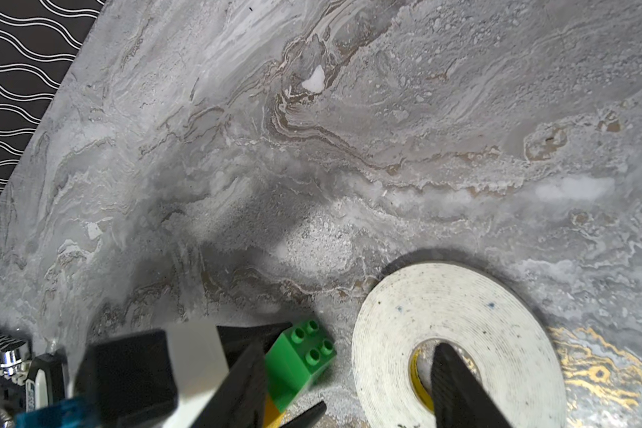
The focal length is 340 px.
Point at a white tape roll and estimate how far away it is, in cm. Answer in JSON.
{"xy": [437, 300], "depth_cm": 19.7}
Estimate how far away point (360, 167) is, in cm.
23.8
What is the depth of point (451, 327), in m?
0.19
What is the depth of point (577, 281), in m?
0.17
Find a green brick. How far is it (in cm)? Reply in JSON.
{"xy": [300, 356], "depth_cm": 22.1}
